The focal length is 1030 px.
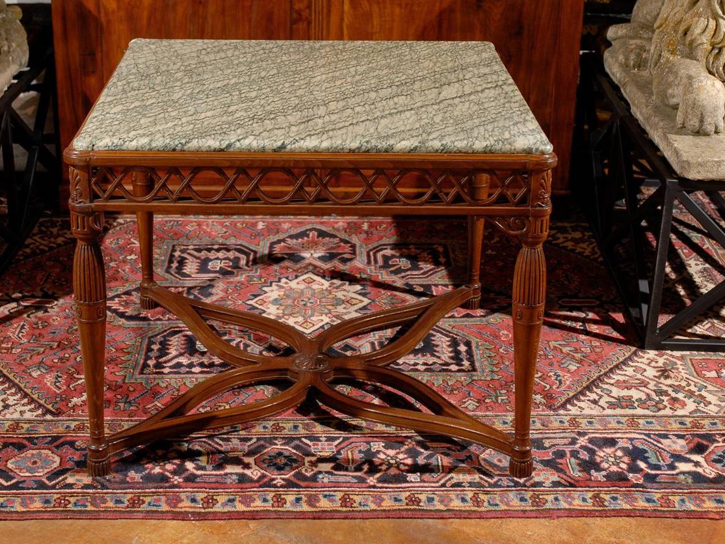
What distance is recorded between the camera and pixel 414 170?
98.3 inches

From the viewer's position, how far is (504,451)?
2.85 metres

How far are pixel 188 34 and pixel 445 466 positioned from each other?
2198 millimetres

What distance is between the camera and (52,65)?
171 inches

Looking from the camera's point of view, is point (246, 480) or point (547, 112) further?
point (547, 112)

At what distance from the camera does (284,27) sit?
13.7 ft

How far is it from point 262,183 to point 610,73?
152 cm

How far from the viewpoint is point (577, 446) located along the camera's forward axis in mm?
2973

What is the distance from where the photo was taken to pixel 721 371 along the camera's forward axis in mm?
3376

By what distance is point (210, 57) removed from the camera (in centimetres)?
305

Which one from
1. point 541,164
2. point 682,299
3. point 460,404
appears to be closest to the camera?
point 541,164

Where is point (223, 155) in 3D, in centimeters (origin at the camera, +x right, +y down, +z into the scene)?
(-33, -28, 245)

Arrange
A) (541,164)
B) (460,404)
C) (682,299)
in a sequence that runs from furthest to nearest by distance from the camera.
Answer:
(682,299)
(460,404)
(541,164)

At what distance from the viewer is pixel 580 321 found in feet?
12.0

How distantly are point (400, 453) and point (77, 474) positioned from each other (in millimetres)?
898

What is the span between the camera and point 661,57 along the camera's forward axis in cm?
363

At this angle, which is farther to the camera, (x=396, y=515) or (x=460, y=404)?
(x=460, y=404)

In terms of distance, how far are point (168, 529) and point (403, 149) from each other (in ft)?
3.69

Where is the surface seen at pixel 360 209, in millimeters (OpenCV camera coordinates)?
(-5, -154, 2528)

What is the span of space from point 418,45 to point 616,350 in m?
1.22

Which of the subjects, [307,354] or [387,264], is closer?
[307,354]

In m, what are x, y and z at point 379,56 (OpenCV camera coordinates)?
(0.05, -0.65, 3.09)

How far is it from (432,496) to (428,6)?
217 centimetres
